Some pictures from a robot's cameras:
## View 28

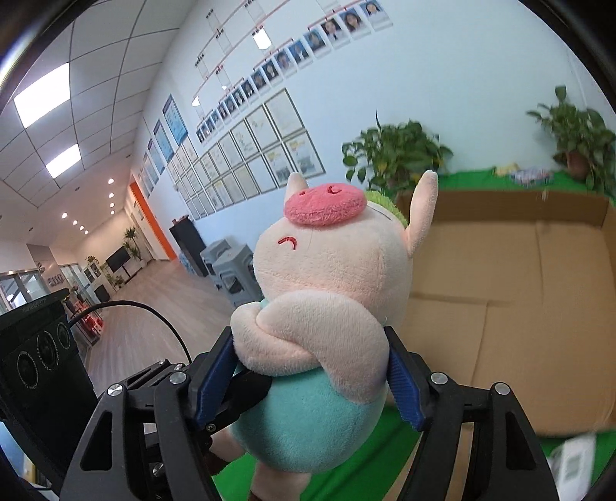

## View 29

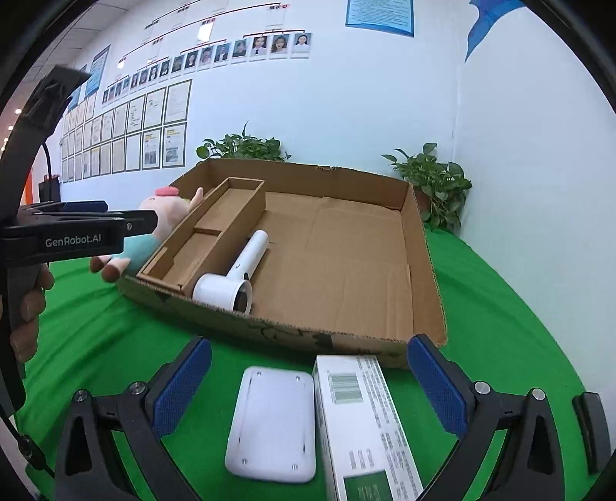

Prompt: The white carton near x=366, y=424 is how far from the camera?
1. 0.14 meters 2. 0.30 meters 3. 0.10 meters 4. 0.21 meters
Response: 1

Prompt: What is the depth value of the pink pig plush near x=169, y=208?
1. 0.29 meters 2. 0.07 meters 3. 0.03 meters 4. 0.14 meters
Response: 1

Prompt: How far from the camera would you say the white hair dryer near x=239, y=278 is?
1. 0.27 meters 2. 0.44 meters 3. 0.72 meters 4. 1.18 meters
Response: 1

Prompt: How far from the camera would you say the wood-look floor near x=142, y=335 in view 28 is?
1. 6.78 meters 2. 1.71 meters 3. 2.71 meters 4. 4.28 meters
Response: 3

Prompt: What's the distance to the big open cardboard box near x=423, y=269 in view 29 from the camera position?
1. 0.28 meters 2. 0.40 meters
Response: 1

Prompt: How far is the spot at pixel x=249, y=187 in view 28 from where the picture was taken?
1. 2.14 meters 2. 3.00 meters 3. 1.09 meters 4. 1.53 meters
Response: 1

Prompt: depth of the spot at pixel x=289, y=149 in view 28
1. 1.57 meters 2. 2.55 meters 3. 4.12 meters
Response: 1

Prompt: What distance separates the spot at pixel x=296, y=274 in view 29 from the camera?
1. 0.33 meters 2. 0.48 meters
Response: 1

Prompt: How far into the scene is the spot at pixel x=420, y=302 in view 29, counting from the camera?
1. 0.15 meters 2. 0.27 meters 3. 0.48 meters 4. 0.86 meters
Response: 2

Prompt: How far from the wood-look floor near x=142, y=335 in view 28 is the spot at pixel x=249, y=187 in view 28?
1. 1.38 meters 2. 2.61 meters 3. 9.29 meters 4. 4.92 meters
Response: 2

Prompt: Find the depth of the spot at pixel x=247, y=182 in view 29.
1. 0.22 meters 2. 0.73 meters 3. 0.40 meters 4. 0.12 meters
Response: 3

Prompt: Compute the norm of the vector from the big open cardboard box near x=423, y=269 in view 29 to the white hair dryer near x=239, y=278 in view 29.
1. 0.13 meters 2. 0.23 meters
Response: 2

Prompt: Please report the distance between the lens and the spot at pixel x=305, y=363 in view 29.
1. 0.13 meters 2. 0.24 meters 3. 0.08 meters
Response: 2

